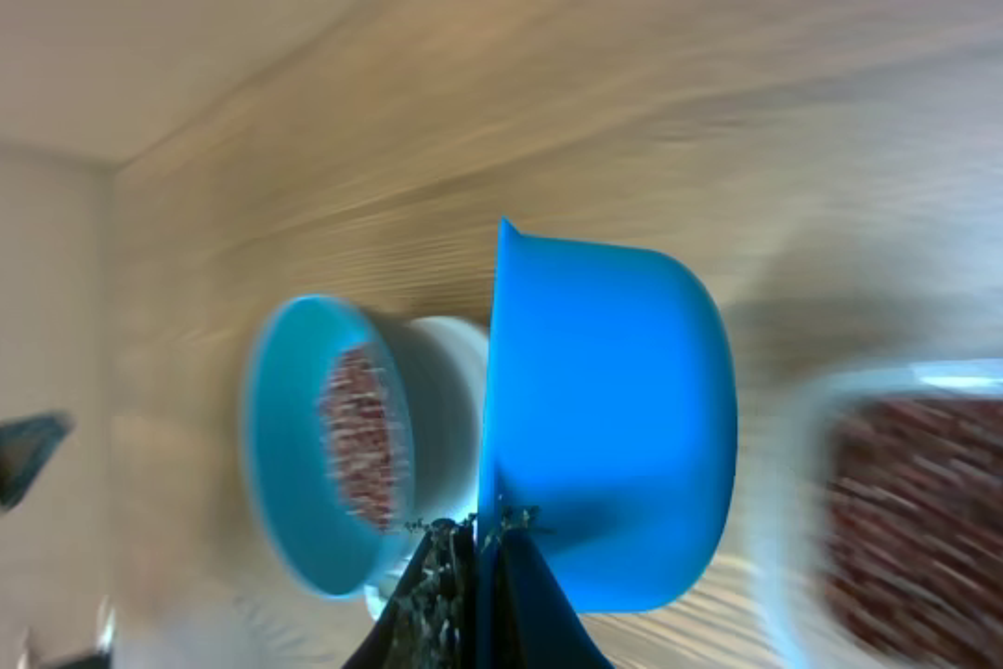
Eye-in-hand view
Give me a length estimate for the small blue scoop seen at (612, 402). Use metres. Around 0.070 metres long.
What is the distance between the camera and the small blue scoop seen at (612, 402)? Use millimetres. I'd estimate 103 millimetres.
